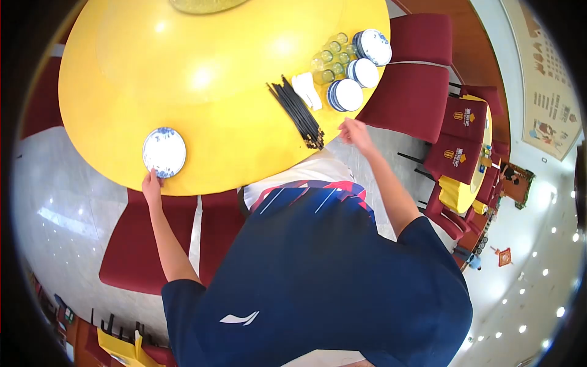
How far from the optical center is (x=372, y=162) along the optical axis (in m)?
0.48

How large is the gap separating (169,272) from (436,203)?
8.446 ft

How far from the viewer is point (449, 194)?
1.70 meters

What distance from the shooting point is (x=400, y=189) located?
427 mm

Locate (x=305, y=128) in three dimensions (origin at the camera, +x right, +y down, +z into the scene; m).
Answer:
(0.007, -0.208, 0.636)

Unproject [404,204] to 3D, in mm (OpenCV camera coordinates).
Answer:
(243, 41, 405)

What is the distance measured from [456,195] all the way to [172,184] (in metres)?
2.38

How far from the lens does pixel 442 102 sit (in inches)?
23.74

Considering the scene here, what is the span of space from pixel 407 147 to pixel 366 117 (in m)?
1.57

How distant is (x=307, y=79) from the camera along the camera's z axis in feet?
1.77

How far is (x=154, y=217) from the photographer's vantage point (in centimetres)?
39.8

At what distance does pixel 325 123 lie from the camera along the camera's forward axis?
0.66 meters

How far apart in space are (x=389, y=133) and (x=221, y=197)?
1.71m

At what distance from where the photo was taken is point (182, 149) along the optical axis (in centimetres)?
48.6

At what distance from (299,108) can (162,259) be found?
0.62 meters

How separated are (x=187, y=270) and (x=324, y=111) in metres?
0.66

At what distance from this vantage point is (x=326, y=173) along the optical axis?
1.943ft

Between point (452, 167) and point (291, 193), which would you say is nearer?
point (291, 193)

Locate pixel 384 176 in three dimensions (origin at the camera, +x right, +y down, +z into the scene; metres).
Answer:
(0.212, -0.031, 0.463)
